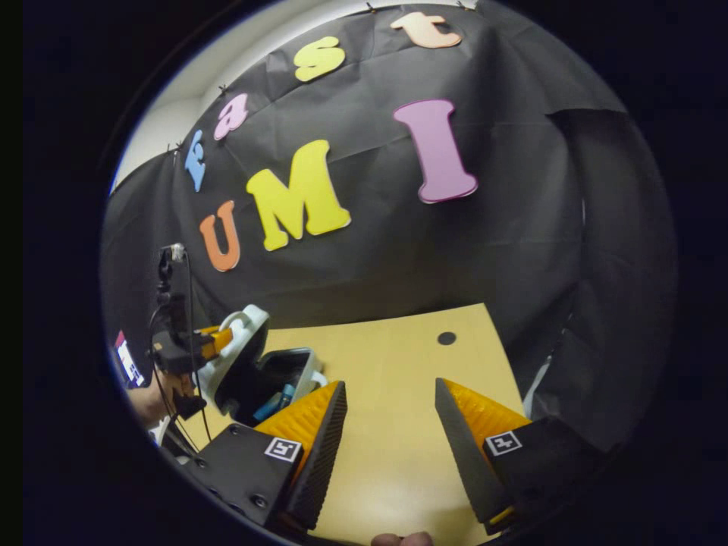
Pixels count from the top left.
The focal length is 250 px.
A string stretched from the table at (393, 424) to the surface at (280, 152) would measure 93.5 centimeters.
Seen from the camera, the table at (393, 424) lies at a depth of 43.8 centimeters.
The distance between the camera and the surface at (519, 339) comes out to 79.5 centimeters.
In this image, the depth of the surface at (326, 226) is roughly 77.5 centimeters.
Between the surface at (409, 447) and the surface at (419, 193), the one that comes first in depth is the surface at (409, 447).
The camera is separated from the surface at (472, 320) by 69.8 centimeters.
